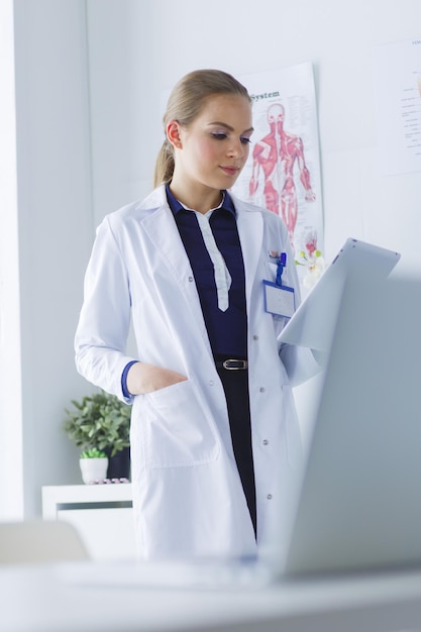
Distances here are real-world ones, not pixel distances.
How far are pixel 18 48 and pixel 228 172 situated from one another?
5.88 feet

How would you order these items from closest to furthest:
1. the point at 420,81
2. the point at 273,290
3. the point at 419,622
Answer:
the point at 419,622
the point at 273,290
the point at 420,81

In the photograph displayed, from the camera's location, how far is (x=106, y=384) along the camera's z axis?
1772 mm

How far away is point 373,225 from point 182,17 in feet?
3.95

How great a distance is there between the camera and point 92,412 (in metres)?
3.32

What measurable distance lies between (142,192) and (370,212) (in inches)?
37.2

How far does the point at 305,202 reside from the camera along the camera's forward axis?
335cm

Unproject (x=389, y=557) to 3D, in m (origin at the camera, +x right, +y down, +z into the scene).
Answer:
(0.08, 0.11, 0.43)

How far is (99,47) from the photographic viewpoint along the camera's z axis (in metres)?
3.82

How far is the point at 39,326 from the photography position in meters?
3.34

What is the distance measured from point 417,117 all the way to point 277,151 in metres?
0.53

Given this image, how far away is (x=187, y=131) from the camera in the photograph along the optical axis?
1.99 m

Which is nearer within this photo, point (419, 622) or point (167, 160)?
point (419, 622)

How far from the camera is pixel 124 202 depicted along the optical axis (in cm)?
369

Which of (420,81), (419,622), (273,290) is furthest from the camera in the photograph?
(420,81)

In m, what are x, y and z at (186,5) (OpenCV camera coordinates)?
(-0.10, -1.25, 3.67)

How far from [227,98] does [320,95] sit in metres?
1.50

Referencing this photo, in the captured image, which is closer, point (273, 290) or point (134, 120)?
point (273, 290)

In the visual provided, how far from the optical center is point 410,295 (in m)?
0.42

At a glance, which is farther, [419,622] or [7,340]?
[7,340]

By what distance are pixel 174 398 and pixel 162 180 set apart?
2.07 ft

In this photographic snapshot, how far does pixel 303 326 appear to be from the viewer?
0.50 metres

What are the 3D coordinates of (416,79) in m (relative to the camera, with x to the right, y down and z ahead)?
(0.73, -0.84, 3.22)
